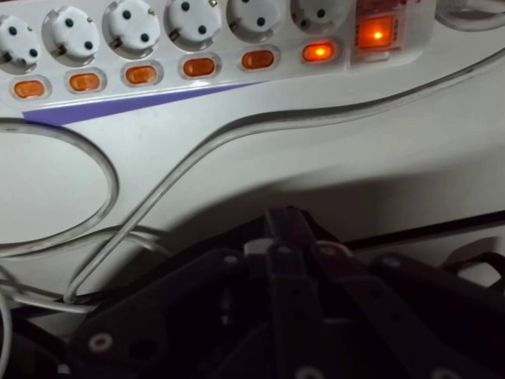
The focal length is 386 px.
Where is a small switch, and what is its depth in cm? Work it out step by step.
Pixel: (318, 51)
Edges: (302, 54), (335, 50)
Size in the image = sqrt((335 - 302)^2 + (54 - 50)^2) = 33 px
True size ≈ 2.2 cm
Distance from the camera = focal length * true size / size in the image = 386 * 2.2 / 33 = 25.7 cm
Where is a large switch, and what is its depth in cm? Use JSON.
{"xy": [375, 34], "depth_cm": 26.0}
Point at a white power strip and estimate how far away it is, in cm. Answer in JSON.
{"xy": [170, 68], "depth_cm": 26.9}
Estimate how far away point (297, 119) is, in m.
0.321
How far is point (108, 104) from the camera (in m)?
0.313
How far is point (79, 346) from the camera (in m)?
0.083
